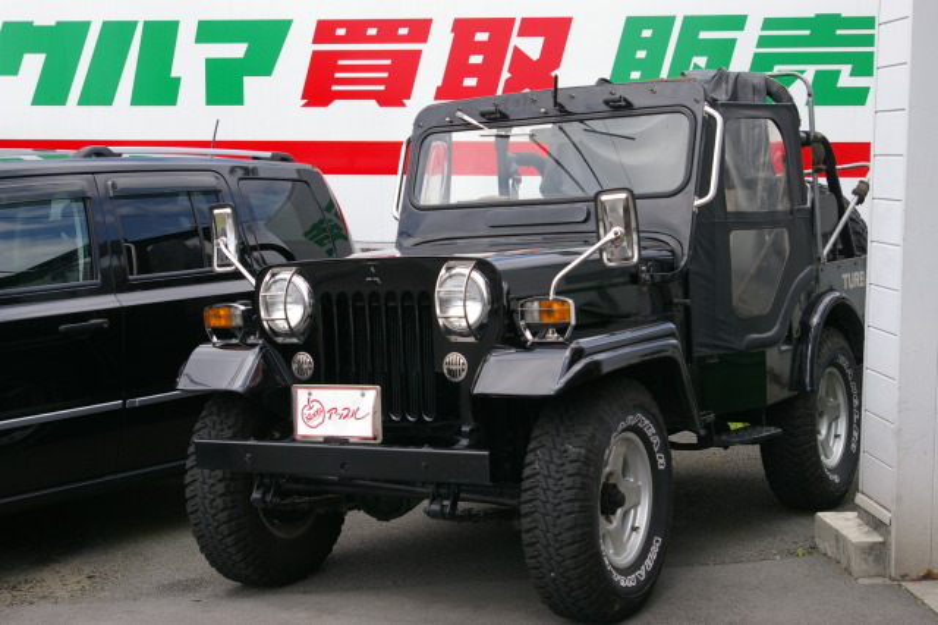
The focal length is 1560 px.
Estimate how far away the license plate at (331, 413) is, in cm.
478.6
